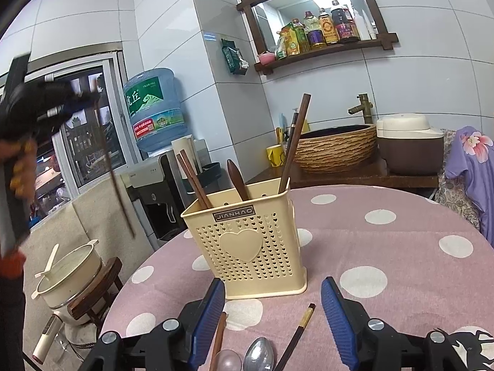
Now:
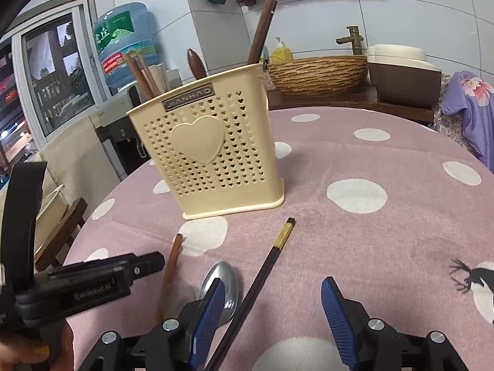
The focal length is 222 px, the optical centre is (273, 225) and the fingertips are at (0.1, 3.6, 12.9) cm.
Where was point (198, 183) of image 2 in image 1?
[239, 274]
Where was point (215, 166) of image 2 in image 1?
[254, 264]
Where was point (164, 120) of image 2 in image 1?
[214, 227]
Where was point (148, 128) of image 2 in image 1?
[200, 231]
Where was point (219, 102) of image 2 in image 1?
[259, 220]
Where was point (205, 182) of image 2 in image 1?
[245, 274]
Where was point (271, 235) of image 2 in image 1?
[297, 317]
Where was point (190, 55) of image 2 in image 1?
[229, 166]
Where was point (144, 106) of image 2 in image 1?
[196, 214]
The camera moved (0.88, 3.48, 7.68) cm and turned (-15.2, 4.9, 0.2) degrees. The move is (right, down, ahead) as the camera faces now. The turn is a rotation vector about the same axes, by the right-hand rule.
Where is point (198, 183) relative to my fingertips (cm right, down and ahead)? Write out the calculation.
Same point in image 1: (239, 274)
Lens distortion: too large to triangulate
Depth by eye ≈ 24.1 cm
Right of the camera ≈ -8.6 cm
Down from the camera ≈ -4.8 cm
Offset = (right, down, depth) - fingertips = (-8.6, -4.8, 24.1) - (0.1, 3.6, 12.9) = (-8.7, -8.4, 11.2) cm
If I closed now, would that point be between the fingertips? no
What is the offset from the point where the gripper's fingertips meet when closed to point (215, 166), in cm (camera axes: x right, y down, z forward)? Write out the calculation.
Same point in image 1: (254, 264)
Lens distortion: too large to triangulate
Depth by eye ≈ 21.8 cm
Right of the camera ≈ -6.0 cm
Down from the camera ≈ -6.1 cm
Offset = (right, down, depth) - fingertips = (-6.0, -6.1, 21.8) - (0.1, 3.6, 12.9) = (-6.1, -9.7, 8.9) cm
If I closed now, would that point be between the fingertips? no
